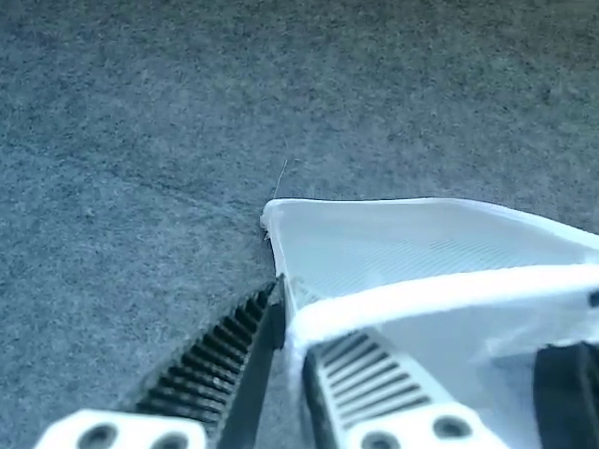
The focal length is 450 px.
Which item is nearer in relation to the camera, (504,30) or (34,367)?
(34,367)

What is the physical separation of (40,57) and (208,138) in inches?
5.62

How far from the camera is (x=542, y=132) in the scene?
33.0cm

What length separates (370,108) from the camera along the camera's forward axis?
330mm

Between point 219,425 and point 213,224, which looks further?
point 213,224

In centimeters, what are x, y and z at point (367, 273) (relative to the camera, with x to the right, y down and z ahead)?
(4.0, 2.9, 26.8)

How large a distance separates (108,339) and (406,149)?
23.3cm

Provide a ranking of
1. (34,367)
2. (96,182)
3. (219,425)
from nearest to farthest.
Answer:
(219,425), (34,367), (96,182)

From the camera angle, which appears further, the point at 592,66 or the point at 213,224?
the point at 592,66

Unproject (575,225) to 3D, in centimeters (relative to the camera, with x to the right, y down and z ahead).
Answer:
(18.8, 0.1, 30.8)

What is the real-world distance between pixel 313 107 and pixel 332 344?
0.820ft

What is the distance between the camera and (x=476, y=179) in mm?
316

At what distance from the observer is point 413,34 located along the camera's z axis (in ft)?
1.156

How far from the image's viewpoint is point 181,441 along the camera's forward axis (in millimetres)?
73

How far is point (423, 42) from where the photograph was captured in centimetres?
35.0

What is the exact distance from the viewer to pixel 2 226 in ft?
0.960

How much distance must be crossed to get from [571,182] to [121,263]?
0.312 metres

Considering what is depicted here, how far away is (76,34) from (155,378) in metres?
0.333

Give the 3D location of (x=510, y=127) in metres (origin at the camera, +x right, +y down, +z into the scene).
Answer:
(0.154, -0.071, 0.330)

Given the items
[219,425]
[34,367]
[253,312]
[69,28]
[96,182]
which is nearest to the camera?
[219,425]

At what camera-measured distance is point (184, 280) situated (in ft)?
0.940

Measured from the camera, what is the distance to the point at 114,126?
31.7 centimetres
